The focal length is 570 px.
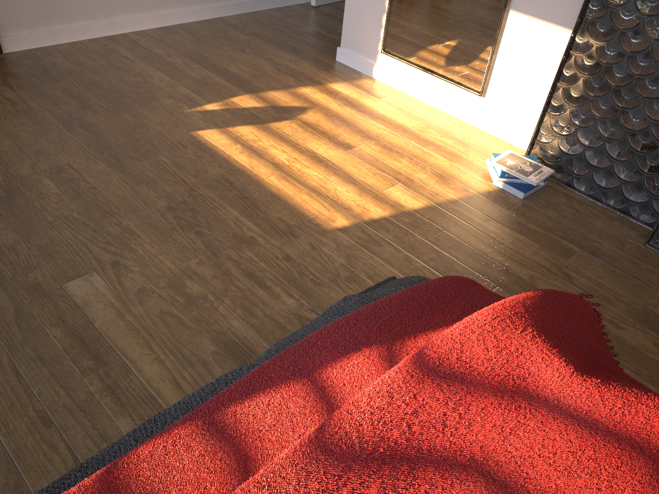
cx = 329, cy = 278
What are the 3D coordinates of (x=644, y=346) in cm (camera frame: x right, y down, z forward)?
(100, 22, 182)

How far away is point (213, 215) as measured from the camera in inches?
84.0

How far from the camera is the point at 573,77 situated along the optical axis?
2.36 meters

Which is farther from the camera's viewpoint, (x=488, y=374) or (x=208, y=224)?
(x=208, y=224)

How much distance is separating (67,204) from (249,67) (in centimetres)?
156

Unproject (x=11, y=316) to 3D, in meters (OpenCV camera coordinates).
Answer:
(-0.93, 0.11, 1.66)

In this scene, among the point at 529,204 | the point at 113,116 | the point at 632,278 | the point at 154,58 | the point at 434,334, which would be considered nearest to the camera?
the point at 434,334

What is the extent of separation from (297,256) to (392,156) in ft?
2.88

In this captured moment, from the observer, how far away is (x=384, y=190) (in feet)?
7.82

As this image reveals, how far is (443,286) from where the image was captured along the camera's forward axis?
1.21 metres

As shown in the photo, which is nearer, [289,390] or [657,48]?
[289,390]

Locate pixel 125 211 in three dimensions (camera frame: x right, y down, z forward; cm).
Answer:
(-75, -25, 210)

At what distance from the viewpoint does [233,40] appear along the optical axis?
3541mm

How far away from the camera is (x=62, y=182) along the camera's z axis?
220 cm

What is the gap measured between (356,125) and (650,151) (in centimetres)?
129

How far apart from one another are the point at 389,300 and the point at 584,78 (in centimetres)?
175

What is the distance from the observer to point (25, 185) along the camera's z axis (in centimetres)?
216

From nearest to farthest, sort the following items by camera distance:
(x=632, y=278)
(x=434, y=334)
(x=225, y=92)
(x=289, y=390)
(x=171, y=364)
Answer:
(x=289, y=390) < (x=434, y=334) < (x=171, y=364) < (x=632, y=278) < (x=225, y=92)

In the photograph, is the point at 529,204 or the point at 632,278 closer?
the point at 632,278

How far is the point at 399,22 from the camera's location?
301 cm

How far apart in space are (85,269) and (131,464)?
1.19m

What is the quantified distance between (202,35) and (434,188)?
2.03 m

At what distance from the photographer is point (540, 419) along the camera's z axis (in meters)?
0.84
